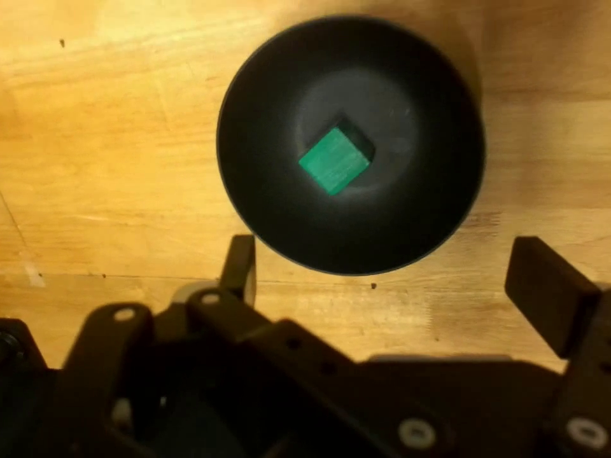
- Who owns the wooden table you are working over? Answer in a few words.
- Can't tell from the photo
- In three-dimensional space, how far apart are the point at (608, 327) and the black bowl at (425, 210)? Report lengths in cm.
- Straight line: 24.7 cm.
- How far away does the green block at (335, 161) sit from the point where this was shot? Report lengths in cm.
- Approximately 34.3 cm.
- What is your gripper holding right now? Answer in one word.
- Nothing
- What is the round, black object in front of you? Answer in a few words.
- A black bowl
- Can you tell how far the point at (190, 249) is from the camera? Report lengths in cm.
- Around 44.7 cm.
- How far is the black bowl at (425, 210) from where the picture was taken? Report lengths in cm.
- Roughly 34.0 cm from the viewpoint.
